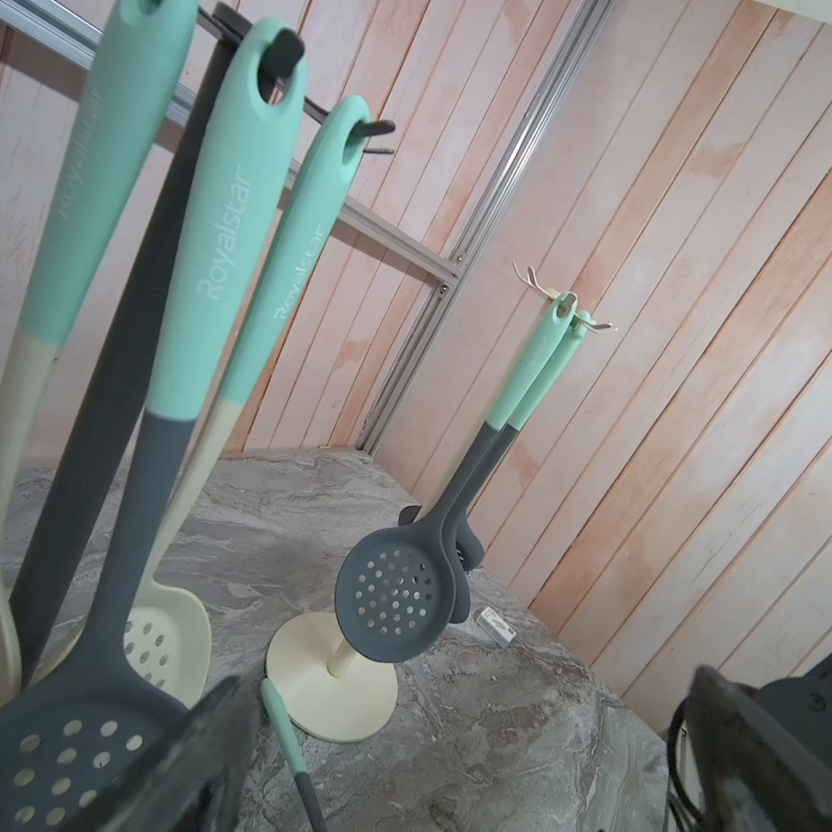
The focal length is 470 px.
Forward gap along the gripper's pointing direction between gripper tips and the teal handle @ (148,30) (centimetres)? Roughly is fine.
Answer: That'd be 9 cm.
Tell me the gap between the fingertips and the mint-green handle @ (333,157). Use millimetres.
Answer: It's 150 mm.
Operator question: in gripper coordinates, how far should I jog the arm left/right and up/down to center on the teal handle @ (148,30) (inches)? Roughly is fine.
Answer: Go 3 in left and 5 in up.
